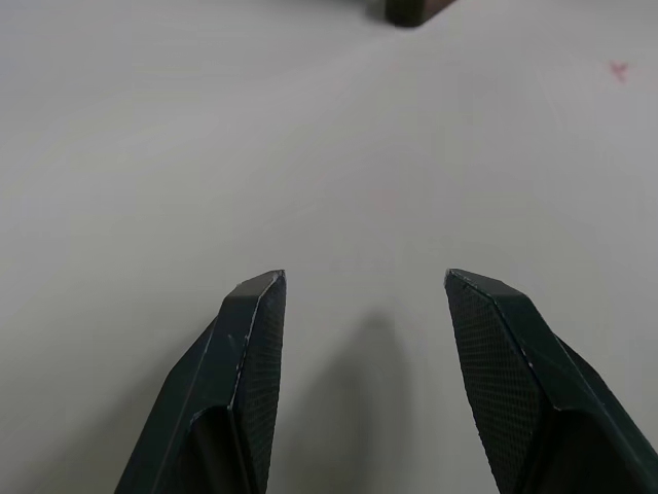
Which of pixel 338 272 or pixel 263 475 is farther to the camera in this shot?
pixel 338 272

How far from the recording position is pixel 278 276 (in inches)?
3.96

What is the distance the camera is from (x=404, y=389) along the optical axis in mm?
101

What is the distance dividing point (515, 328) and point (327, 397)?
2.01 inches

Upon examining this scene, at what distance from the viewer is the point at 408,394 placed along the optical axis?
100 mm

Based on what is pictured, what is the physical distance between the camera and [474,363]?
86mm

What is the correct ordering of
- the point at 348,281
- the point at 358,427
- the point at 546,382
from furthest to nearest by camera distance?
the point at 348,281 > the point at 358,427 > the point at 546,382

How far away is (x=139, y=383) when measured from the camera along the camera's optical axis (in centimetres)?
10.1

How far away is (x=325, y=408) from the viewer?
0.10m

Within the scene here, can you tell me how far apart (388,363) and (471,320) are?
0.092 feet

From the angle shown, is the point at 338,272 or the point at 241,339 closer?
the point at 241,339

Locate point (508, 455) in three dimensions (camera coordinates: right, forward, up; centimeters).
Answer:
(3.1, 6.9, -3.6)

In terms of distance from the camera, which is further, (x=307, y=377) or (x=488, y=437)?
(x=307, y=377)

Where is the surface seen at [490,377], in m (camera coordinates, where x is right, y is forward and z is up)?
(0.030, 0.076, -0.024)

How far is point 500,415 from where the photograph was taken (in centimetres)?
7.2

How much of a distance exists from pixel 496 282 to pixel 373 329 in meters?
0.04

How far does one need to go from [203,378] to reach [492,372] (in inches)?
2.02

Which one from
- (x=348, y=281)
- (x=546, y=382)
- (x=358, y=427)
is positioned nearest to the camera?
(x=546, y=382)

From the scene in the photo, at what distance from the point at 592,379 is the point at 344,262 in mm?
73

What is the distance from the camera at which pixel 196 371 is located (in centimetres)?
6.4

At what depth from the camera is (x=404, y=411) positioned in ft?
0.32

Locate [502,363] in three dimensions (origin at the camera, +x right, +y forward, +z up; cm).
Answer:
(3.0, 7.0, -2.0)
